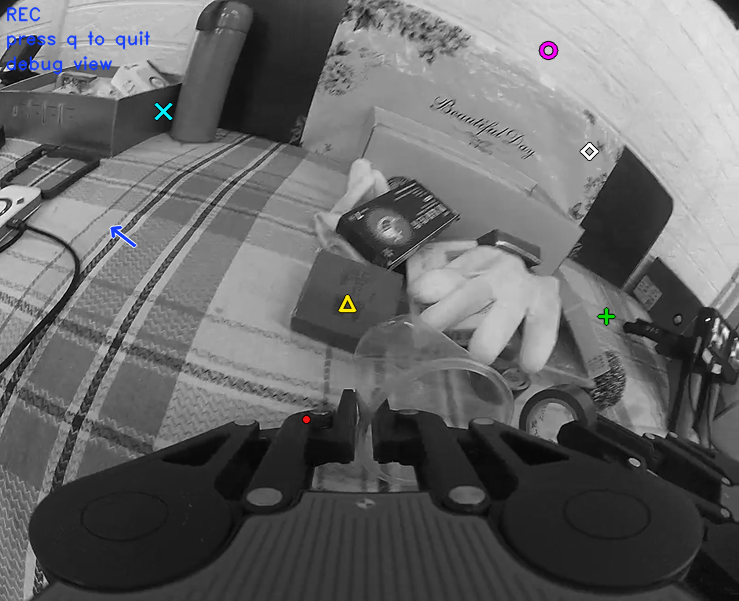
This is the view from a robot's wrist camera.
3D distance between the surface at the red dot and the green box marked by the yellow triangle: 121 mm
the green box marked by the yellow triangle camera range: 212 mm
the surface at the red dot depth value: 97 mm
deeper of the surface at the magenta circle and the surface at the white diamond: The surface at the white diamond
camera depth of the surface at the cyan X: 325 mm
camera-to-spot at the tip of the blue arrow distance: 203 mm
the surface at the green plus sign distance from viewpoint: 440 mm
